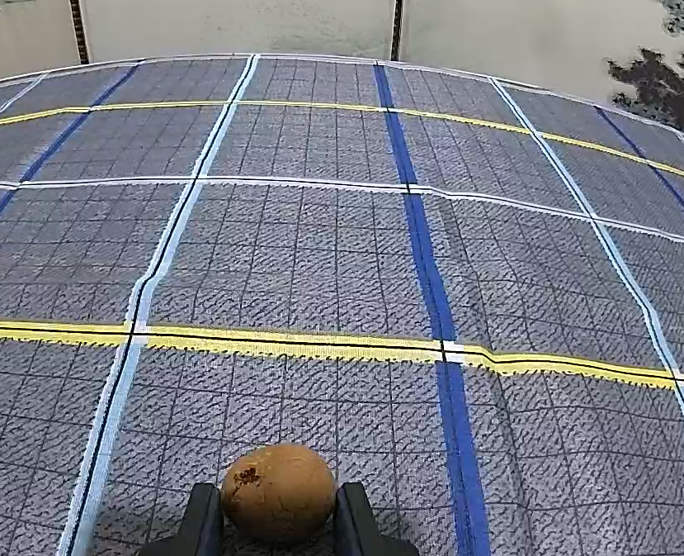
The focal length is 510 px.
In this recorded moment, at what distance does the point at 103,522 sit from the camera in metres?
0.111

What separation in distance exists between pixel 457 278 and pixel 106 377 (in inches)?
5.30

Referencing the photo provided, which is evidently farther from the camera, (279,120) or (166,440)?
(279,120)

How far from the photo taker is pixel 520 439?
0.468ft

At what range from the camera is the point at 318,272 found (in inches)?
7.62

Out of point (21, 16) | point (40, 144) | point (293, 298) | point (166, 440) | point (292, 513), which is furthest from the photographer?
point (21, 16)

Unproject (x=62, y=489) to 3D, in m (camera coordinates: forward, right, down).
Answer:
(0.116, -0.077, 0.057)

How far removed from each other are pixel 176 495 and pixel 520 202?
0.214 meters

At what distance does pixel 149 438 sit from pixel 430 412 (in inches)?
3.28

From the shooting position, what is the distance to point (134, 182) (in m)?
0.240

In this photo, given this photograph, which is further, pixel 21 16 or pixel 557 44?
pixel 21 16

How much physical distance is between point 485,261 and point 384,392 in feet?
0.280

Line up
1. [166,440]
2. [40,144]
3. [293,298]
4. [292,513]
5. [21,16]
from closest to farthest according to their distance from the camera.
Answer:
1. [292,513]
2. [166,440]
3. [293,298]
4. [40,144]
5. [21,16]

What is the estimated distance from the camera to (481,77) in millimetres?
431

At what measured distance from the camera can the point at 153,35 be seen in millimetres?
704

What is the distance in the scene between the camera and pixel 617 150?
343 mm

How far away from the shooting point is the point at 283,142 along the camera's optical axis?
280mm

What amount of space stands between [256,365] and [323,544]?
0.062m

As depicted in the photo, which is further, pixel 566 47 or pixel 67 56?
pixel 67 56

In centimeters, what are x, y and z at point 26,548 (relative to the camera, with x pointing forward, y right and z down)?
(10.0, -8.2, 6.9)

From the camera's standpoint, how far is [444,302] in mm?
186

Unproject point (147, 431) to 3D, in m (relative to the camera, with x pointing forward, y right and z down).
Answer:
(0.134, -0.056, 0.044)

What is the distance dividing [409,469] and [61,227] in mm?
185
